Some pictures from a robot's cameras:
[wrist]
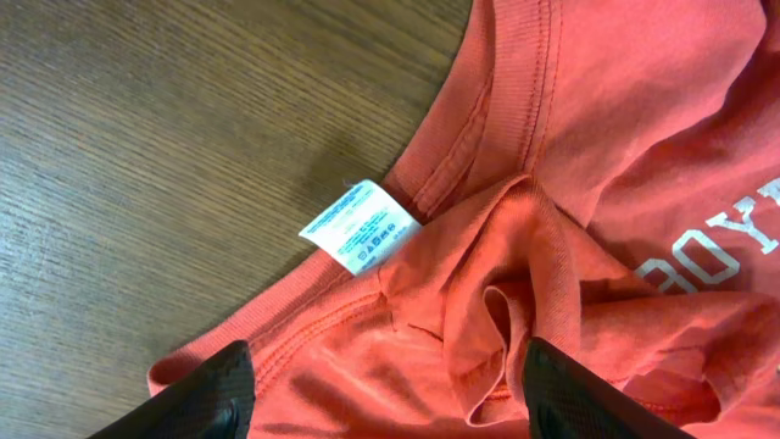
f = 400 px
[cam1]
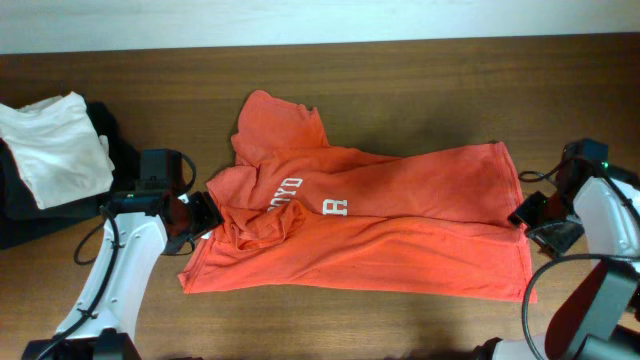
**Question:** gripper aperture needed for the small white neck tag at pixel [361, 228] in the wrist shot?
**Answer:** 0.033 m

